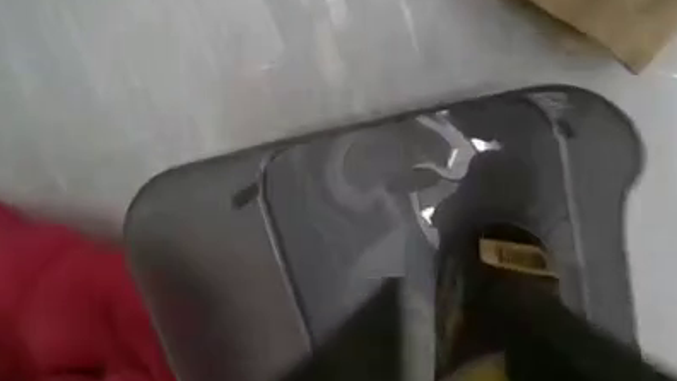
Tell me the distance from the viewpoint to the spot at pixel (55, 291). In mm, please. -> 241 millimeters
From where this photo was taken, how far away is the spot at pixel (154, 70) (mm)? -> 229 millimeters
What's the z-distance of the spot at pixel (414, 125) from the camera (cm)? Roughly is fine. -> 21 centimeters
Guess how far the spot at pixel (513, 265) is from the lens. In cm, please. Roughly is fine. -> 18 centimeters
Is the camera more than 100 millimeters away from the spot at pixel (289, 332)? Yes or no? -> Yes
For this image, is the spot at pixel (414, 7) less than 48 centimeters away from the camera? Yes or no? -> Yes
